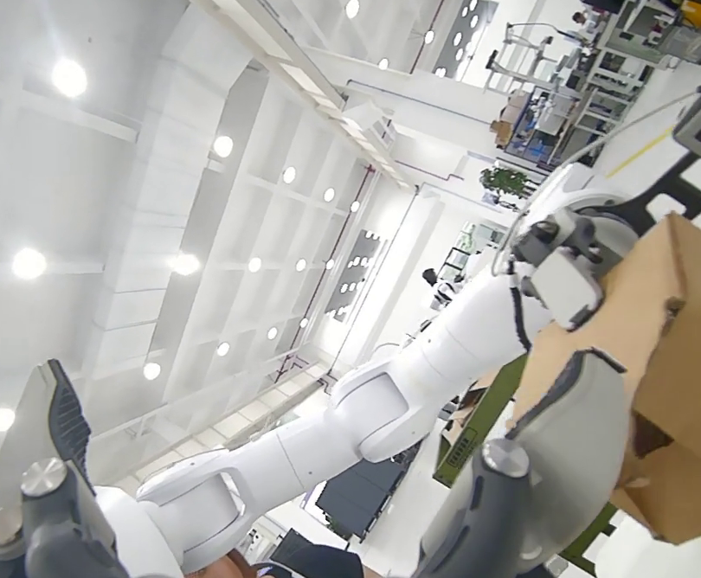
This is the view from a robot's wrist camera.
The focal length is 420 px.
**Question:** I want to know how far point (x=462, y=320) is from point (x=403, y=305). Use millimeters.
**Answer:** 6017 millimeters

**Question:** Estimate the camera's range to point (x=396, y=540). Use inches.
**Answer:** 150.8 inches

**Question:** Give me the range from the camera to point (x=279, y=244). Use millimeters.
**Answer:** 5853 millimeters

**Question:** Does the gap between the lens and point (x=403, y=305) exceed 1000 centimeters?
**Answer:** no

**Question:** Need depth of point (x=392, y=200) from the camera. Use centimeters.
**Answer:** 666.4 centimeters

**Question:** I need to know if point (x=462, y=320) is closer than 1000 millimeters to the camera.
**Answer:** yes

